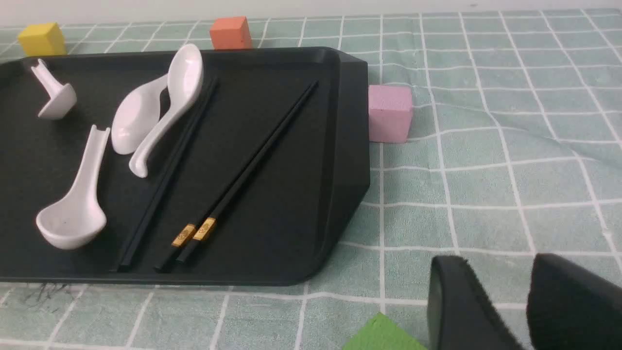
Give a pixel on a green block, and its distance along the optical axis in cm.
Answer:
(383, 335), 21.6 cm

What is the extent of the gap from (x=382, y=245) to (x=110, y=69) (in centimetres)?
37.7

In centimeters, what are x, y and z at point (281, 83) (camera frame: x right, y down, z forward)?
(-3.1, -10.0, 46.0)

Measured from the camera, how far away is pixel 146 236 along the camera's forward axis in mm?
317

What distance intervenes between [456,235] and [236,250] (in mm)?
150

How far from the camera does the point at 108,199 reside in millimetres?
348

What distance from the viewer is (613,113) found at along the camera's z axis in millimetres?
391

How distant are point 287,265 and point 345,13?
0.423 meters

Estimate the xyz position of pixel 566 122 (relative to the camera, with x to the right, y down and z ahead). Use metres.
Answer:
(0.223, -0.050, 0.386)

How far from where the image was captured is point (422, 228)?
1.007ft

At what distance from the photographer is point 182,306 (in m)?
0.276

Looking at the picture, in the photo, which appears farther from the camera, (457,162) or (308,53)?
(308,53)

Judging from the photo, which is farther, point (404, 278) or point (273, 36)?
point (273, 36)

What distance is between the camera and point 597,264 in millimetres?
273

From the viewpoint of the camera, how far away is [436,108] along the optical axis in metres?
0.410

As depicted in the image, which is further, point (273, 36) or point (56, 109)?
point (273, 36)

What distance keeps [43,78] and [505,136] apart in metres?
0.453

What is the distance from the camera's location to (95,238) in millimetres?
319
